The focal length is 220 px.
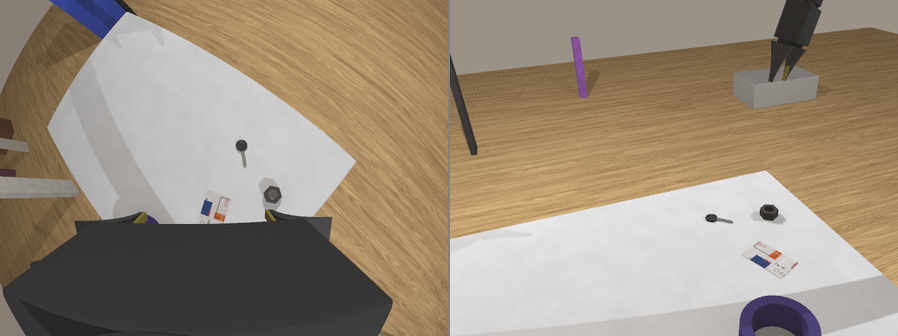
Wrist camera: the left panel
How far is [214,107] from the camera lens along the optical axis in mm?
475

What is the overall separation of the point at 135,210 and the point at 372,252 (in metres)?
1.26

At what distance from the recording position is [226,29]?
133.5 centimetres

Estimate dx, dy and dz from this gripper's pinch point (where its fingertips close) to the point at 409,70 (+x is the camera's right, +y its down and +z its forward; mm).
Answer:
(1269, -699, 853)

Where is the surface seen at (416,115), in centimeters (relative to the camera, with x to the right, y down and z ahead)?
(122.7, -33.5, 98.8)

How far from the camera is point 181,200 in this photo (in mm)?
478

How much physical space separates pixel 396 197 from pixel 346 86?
28.80 inches

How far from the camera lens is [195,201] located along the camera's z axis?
1.542 feet

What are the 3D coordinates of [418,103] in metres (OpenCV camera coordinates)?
(1.270, -0.419, 0.984)

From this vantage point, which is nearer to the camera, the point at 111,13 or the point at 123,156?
the point at 123,156

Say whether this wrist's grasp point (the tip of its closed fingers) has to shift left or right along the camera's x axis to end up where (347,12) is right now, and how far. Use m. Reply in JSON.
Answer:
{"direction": "right", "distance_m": 0.907}

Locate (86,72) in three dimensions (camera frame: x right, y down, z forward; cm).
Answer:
(-47.4, -32.9, 60.2)

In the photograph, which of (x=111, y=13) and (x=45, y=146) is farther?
(x=45, y=146)

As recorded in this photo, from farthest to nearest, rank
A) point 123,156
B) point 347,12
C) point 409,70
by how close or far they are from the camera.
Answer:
point 347,12
point 409,70
point 123,156

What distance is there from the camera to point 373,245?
1018 millimetres

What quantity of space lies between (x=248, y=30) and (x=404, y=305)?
2.16 m

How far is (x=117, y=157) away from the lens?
0.53 meters

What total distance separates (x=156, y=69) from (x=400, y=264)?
5.219ft

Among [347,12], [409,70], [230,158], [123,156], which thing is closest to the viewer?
[230,158]

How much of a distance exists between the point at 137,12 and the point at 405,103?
2291 millimetres

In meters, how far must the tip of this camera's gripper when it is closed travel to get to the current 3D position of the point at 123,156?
0.45

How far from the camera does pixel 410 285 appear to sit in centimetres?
91.2

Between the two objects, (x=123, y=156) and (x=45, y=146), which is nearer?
(x=123, y=156)

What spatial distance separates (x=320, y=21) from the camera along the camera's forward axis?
117.6 centimetres

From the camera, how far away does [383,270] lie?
0.98m

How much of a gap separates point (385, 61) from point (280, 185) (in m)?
1.36
